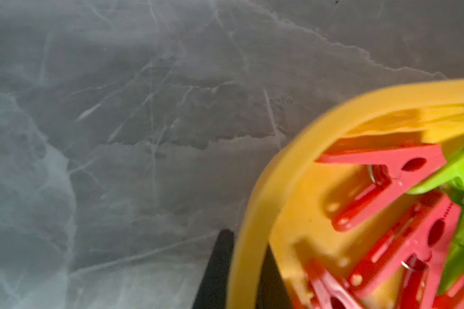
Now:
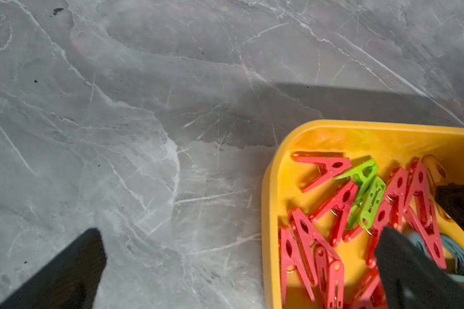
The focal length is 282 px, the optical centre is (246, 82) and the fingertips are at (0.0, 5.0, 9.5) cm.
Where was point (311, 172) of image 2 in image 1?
[353, 179]
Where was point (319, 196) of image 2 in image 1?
[373, 230]
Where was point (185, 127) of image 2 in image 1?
[83, 118]
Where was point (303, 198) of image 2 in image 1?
[337, 238]
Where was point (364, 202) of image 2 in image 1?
out of view
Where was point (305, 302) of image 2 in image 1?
out of view
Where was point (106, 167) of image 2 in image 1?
out of view
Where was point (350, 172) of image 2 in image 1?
[442, 177]
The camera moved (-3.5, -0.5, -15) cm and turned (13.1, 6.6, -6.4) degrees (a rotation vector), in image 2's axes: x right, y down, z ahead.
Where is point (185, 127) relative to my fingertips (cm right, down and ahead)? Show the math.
Match in image 1: (83, 118)
Lens distortion: small
Corrected for the turn = (83, 118) rotated by (-13.1, -6.6, 6.4) degrees = (19, 169)
Shift in x = 19 - 185 = -166 px
Pixels from centre = 19 - 246 = -227 px
Depth = (focal length * move right - pixels from centre * move ahead) / shift = (282 * (-3.5) - (-227) * (-15)) / (-166) = (-987 - 3405) / (-166) = -4392 / (-166) = 26.5 cm
Right of the camera ≈ -5.7 cm
Down from the camera ≈ 3.9 cm
From the fingertips = (right, down, depth) - fingertips = (-5.7, 3.9, 26.5) - (0.0, 5.0, 9.5) = (-5.7, -1.1, 17.0) cm
Is that point where the fingertips would close? no
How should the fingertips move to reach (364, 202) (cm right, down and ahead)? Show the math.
Match in image 1: out of view, so can't triangulate
Depth ≈ 24.5 cm
Right of the camera ≈ 10.3 cm
Down from the camera ≈ 9.8 cm
From the fingertips = (right, down, depth) - fingertips = (10.3, 9.8, 24.5) - (0.0, 5.0, 9.5) = (10.3, 4.8, 15.0) cm
Is that point where the fingertips would close? no
